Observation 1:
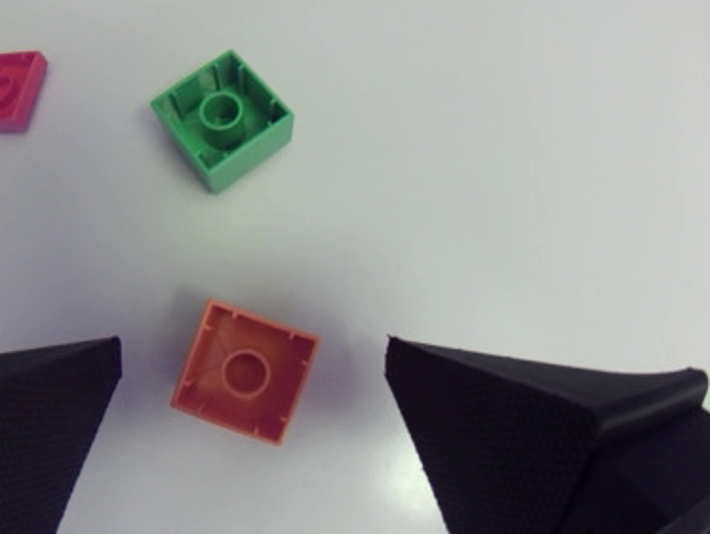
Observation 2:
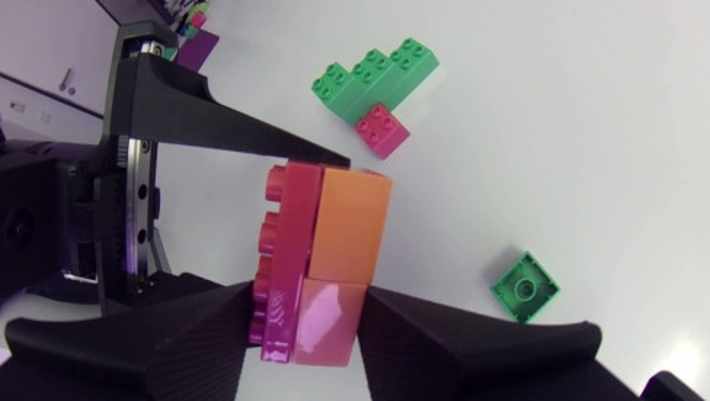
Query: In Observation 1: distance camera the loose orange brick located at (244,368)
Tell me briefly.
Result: Depth: 11.3 centimeters.
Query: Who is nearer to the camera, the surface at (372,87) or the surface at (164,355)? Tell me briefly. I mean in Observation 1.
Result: It's the surface at (164,355).
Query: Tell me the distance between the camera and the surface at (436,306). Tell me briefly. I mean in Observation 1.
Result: 14.5 centimeters from the camera.
